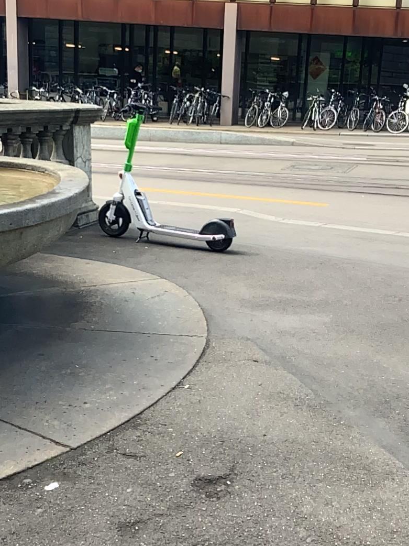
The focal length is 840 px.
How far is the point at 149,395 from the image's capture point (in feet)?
12.3

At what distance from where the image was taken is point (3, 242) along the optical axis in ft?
12.7

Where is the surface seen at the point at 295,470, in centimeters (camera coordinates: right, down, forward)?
(34, 75, 315)

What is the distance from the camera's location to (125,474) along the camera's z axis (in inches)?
121

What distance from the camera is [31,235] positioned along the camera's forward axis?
4.03 meters

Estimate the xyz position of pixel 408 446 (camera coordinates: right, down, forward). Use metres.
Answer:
(0.84, 0.72, 3.38)

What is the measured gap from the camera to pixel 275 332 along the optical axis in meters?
4.69

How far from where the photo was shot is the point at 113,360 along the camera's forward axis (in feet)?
13.6

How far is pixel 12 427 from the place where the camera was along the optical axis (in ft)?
11.1

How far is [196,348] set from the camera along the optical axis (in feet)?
14.4

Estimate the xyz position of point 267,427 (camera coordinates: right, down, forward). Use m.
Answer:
(0.27, 0.65, 3.52)

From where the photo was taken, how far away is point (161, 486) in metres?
3.00
